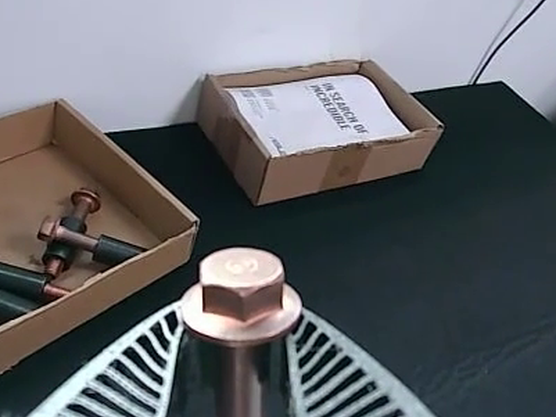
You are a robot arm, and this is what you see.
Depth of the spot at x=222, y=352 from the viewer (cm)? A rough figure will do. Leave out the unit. 11
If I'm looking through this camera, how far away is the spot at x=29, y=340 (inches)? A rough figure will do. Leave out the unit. 14
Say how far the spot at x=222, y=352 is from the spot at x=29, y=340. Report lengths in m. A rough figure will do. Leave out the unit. 0.27
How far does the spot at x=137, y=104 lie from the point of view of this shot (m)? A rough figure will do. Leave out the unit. 0.51
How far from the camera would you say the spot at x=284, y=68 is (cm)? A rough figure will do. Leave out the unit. 56
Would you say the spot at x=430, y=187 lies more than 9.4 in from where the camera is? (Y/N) Y.
